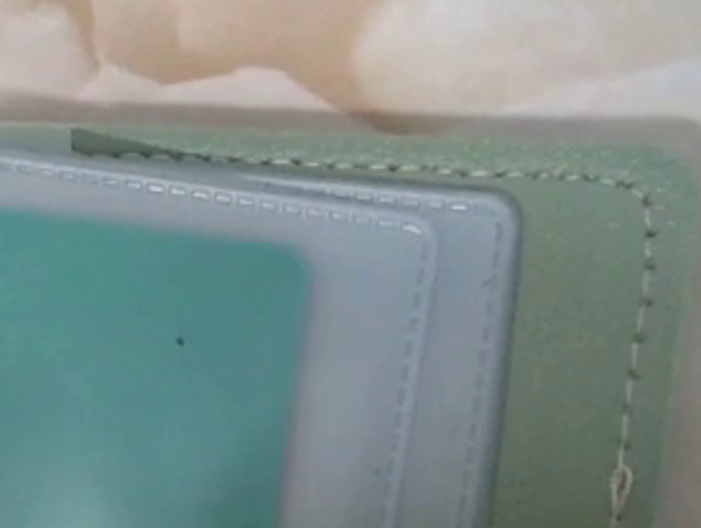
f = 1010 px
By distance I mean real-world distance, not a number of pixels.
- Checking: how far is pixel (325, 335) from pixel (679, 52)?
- 4 cm
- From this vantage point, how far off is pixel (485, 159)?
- 9 cm
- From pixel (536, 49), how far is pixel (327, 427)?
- 4 cm
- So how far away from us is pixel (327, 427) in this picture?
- 9 cm
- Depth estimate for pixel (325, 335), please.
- 9 cm
